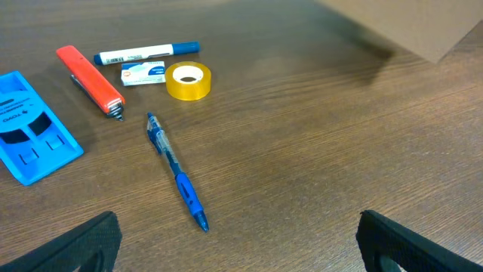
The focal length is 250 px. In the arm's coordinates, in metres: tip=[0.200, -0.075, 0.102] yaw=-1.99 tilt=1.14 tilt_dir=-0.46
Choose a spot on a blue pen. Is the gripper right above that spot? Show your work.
Blue pen: at (156, 134)
Going straight down, the gripper lands: below the image
Gap right in the image ~ -0.078 m
Gap up in the image ~ 0.125 m
Image right, in the arm's axes = (cos(yaw), sin(yaw)) = (cos(-1.99), sin(-1.99)) = (-0.407, -0.913)
Image up, in the arm's axes = (-sin(yaw), cos(yaw)) = (0.913, -0.407)
Move = gap right * image right + gap up * image up = -0.078 * (-0.407, -0.913) + 0.125 * (0.913, -0.407) = (0.146, 0.020) m
New position = tip + move = (0.200, -0.075) + (0.146, 0.020) = (0.346, -0.055) m
Length of the move = sqrt(0.146**2 + 0.020**2) = 0.147 m
Lined up (within 0.02 m)? 0.147 >= 0.02, so no
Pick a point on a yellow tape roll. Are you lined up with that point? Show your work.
Yellow tape roll: at (189, 75)
Going straight down, the gripper lands: below the image
Gap right in the image ~ -0.059 m
Gap up in the image ~ 0.224 m
Image right, in the arm's axes = (cos(yaw), sin(yaw)) = (cos(-1.99), sin(-1.99)) = (-0.407, -0.913)
Image up, in the arm's axes = (-sin(yaw), cos(yaw)) = (0.913, -0.407)
Move = gap right * image right + gap up * image up = -0.059 * (-0.407, -0.913) + 0.224 * (0.913, -0.407) = (0.229, -0.037) m
New position = tip + move = (0.200, -0.075) + (0.229, -0.037) = (0.429, -0.112) m
Length of the move = sqrt(0.229**2 + (-0.037)**2) = 0.232 m
Lined up (within 0.02 m)? 0.232 >= 0.02, so no
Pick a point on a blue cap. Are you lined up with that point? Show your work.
Blue cap: at (183, 47)
Going straight down, the gripper lands: below the image
Gap right in the image ~ -0.075 m
Gap up in the image ~ 0.281 m
Image right, in the arm's axes = (cos(yaw), sin(yaw)) = (cos(-1.99), sin(-1.99)) = (-0.407, -0.913)
Image up, in the arm's axes = (-sin(yaw), cos(yaw)) = (0.913, -0.407)
Move = gap right * image right + gap up * image up = -0.075 * (-0.407, -0.913) + 0.281 * (0.913, -0.407) = (0.287, -0.046) m
New position = tip + move = (0.200, -0.075) + (0.287, -0.046) = (0.487, -0.121) m
Length of the move = sqrt(0.287**2 + (-0.046)**2) = 0.291 m
Lined up (within 0.02 m)? 0.291 >= 0.02, so no
